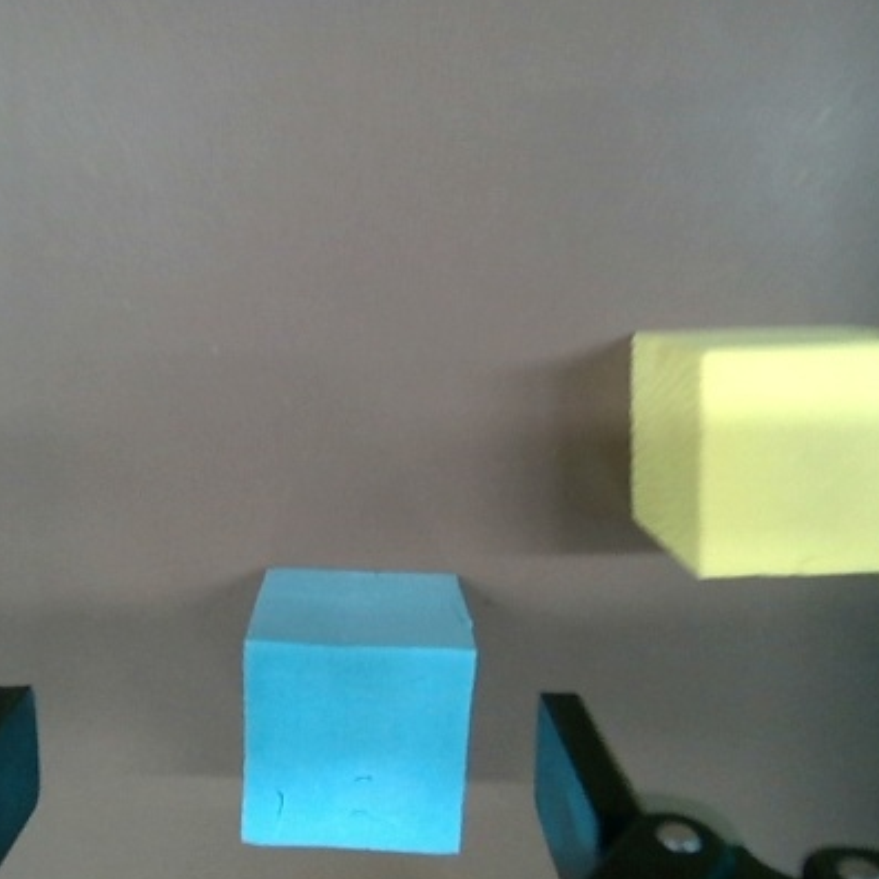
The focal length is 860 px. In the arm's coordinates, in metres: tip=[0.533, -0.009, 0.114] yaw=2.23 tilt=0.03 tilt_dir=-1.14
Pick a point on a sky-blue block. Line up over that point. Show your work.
Sky-blue block: at (357, 660)
Going straight down, the gripper lands at: (323, 547)
Gap right in the image ~ 0.012 m
Gap up in the image ~ -0.014 m
Image right, in the arm's axes = (cos(yaw), sin(yaw)) = (cos(2.23), sin(2.23)) = (-0.612, 0.790)
Image up, in the arm's axes = (-sin(yaw), cos(yaw)) = (-0.790, -0.612)
Move = gap right * image right + gap up * image up = 0.012 * (-0.612, 0.790) + (-0.014) * (-0.790, -0.612) = (0.004, 0.018) m
New position = tip + move = (0.533, -0.009) + (0.004, 0.018) = (0.537, 0.009) m
Length of the move = sqrt(0.004**2 + 0.018**2) = 0.018 m
Lined up before moving (within 0.02 m)? 0.018 < 0.02, so yes
